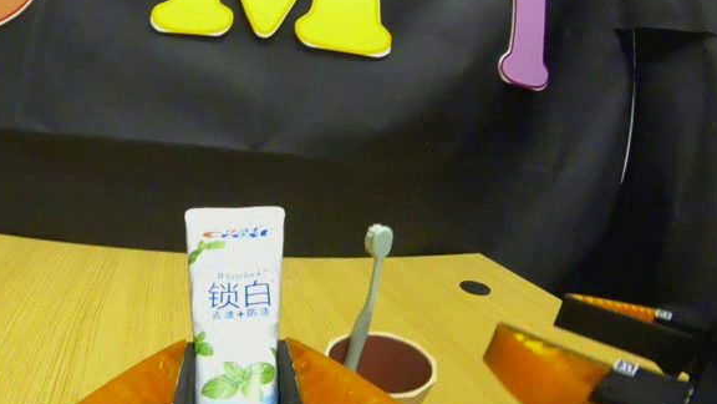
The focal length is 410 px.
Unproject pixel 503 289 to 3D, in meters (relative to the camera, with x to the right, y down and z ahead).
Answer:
(0.243, 0.158, 0.607)

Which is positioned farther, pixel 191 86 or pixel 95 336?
pixel 191 86

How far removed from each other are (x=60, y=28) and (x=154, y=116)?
0.637 feet

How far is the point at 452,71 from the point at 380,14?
0.161m

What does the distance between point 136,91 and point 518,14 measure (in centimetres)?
66.3

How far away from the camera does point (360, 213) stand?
61.5cm

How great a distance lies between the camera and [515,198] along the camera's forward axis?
0.722m

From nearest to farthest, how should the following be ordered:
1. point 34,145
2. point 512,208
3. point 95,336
point 95,336 < point 34,145 < point 512,208

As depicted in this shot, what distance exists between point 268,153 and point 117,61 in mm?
247

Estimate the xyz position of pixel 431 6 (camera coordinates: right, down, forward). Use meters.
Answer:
(0.144, -0.357, 0.588)

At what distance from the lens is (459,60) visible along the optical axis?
2.050ft

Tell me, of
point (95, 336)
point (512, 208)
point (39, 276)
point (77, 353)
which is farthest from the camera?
point (512, 208)

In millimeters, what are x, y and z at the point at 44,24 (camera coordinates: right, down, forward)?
(-383, -264, 341)

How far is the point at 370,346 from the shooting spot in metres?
0.250

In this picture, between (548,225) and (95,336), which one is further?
(548,225)

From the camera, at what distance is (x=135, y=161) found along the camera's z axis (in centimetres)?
44.3

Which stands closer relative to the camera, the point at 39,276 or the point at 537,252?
the point at 39,276

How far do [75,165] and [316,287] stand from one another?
35.9cm

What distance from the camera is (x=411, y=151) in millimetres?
621

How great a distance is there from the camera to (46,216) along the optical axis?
0.404 metres

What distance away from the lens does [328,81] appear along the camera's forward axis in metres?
0.541

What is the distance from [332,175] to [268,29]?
0.251m

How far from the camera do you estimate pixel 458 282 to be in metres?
0.603
